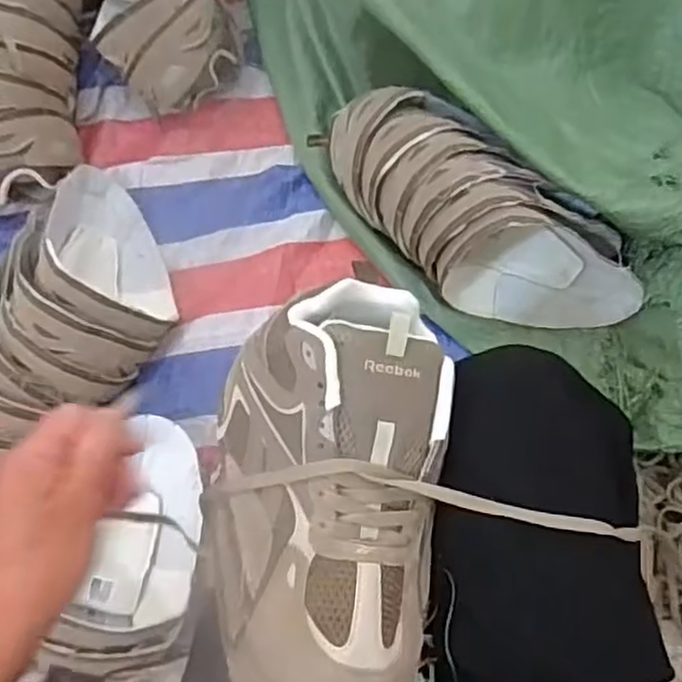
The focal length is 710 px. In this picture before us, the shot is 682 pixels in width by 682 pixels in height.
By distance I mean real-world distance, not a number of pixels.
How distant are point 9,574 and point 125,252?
61.0cm

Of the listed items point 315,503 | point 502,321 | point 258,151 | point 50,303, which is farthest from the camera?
point 258,151

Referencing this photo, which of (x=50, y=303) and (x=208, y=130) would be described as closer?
(x=50, y=303)

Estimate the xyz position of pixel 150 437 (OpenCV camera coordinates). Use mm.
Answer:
(-207, 107, 796)

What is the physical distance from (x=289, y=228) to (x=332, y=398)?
0.549m

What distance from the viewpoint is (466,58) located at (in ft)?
2.525

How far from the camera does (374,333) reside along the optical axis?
0.390 metres

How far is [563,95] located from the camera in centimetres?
79.0

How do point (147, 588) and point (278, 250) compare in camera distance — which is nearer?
point (147, 588)

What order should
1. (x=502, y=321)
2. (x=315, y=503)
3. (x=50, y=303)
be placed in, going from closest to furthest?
(x=315, y=503), (x=50, y=303), (x=502, y=321)

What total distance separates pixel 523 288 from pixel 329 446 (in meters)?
0.525

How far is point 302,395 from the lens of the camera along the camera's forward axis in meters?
0.388

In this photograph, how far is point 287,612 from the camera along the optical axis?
36.5 cm

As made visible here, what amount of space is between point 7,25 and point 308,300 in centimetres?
66.4

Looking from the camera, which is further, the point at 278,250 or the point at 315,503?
the point at 278,250

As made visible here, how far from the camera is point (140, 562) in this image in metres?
0.766

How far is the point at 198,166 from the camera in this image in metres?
0.940

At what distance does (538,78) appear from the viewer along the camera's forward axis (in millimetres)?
789

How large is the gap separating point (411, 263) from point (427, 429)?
1.506ft

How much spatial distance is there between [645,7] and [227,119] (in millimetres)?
531

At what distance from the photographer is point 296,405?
0.391 m

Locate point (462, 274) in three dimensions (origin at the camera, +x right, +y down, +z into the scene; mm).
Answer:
(148, -79, 845)

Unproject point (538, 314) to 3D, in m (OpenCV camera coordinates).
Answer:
(0.241, -0.032, 0.844)
